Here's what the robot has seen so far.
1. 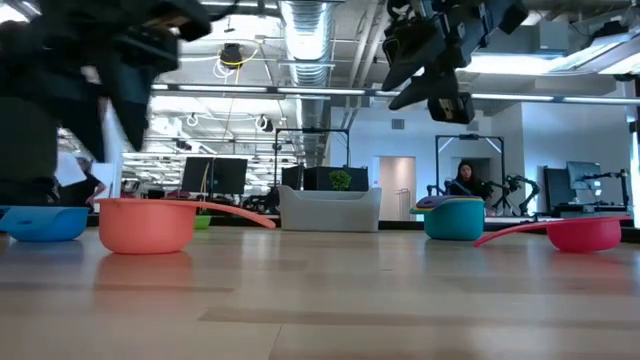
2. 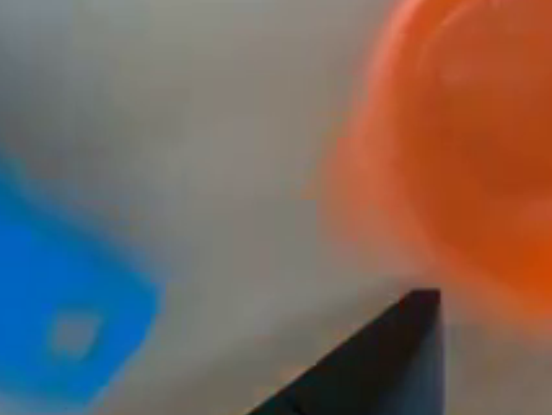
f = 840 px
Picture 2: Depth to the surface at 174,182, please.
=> 8.0 inches
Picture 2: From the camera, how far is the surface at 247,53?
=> 7.7 inches
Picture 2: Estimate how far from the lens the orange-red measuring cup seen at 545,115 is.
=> 7.8 inches
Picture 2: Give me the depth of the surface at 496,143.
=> 7.9 inches
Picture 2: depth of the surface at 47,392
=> 8.1 inches
